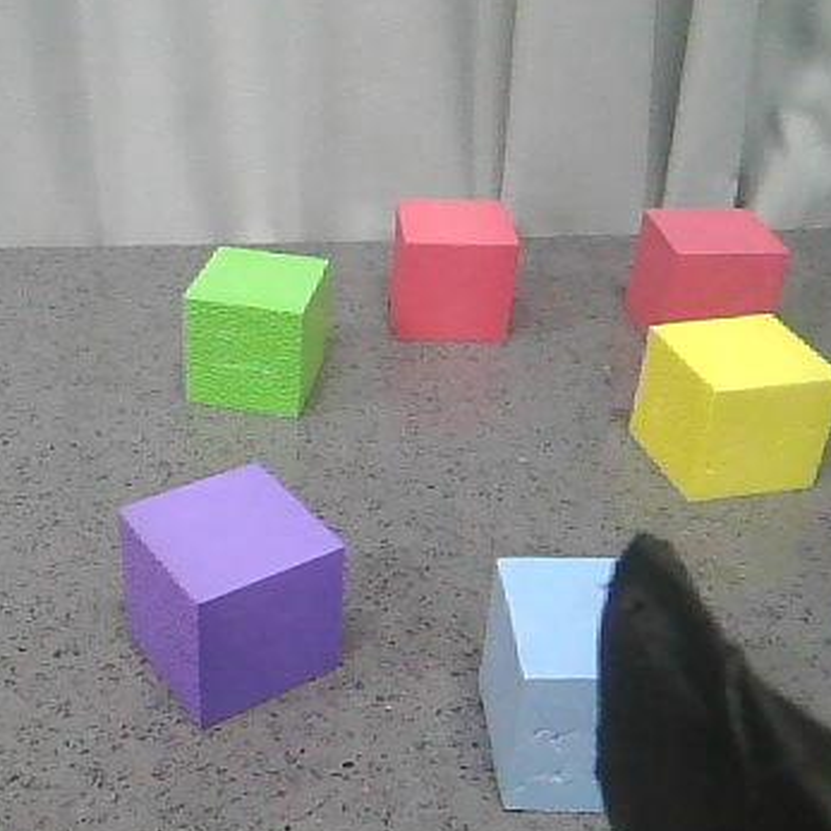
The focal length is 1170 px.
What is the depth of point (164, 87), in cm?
70.3
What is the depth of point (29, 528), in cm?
50.9
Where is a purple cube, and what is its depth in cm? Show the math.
Location: (233, 568)
Endpoints: (191, 485), (284, 690)
Span in the image = sqrt((284 - 191)^2 + (690 - 485)^2) = 225 px
Physical span ≈ 8.2 cm
Depth = focal length * physical span / span in the image = 1170 * 8.2 / 225 = 42.6 cm
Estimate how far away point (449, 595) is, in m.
0.48
